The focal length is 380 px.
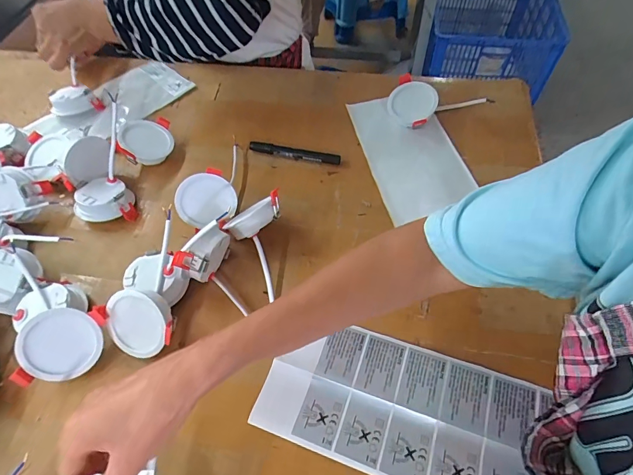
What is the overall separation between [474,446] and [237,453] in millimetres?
218

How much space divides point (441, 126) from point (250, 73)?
1.131 feet

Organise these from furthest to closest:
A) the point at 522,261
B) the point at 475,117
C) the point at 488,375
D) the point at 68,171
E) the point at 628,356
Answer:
the point at 475,117
the point at 68,171
the point at 488,375
the point at 522,261
the point at 628,356

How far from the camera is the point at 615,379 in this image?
0.233 meters

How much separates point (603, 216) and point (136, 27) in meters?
0.572

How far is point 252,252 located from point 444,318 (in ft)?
0.774

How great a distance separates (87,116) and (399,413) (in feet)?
2.074

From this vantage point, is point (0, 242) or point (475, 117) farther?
point (475, 117)

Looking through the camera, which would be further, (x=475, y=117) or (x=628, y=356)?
(x=475, y=117)

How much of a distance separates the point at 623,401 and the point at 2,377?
0.539 m

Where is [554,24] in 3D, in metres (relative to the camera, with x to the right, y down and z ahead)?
(0.896, -0.800, 1.443)

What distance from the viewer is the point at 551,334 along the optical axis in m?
0.402

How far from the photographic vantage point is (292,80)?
664mm

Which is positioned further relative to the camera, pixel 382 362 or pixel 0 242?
pixel 0 242

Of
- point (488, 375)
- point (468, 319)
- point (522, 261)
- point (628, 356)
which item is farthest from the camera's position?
point (468, 319)

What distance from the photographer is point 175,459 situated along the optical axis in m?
0.355

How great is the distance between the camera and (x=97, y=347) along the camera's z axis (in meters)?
0.396

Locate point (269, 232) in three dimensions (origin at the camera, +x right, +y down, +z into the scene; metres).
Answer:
(-0.058, -0.006, 0.478)

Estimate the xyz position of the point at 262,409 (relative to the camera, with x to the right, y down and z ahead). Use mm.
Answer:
(-52, 166, 371)

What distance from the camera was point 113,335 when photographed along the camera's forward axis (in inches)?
15.97

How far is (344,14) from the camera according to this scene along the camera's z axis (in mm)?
2308

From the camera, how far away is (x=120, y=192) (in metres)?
0.504

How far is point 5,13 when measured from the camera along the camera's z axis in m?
1.207
